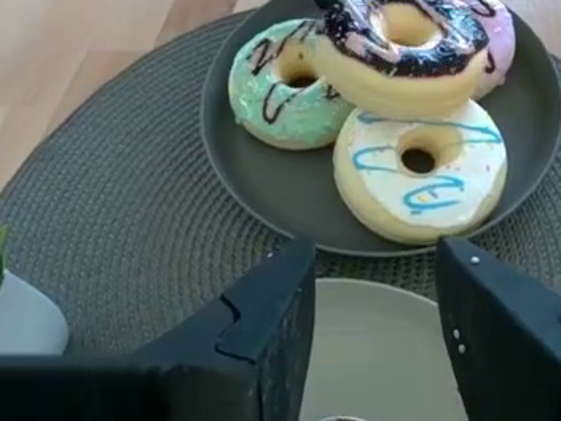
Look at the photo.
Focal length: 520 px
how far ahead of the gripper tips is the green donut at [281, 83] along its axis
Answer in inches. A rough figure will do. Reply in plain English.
The approach depth from the fingertips to the green donut at [281, 83] is about 8 inches.

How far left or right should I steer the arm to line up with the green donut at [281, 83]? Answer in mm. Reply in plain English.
The horizontal offset in the image from the tool tip to the green donut at [281, 83] is 33 millimeters left.

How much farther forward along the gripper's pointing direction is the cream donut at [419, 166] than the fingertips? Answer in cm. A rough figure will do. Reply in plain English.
Measured along the approach axis, the fingertips are short of the cream donut at [419, 166] by 15 centimeters.

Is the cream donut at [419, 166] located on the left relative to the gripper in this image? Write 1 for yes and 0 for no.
0

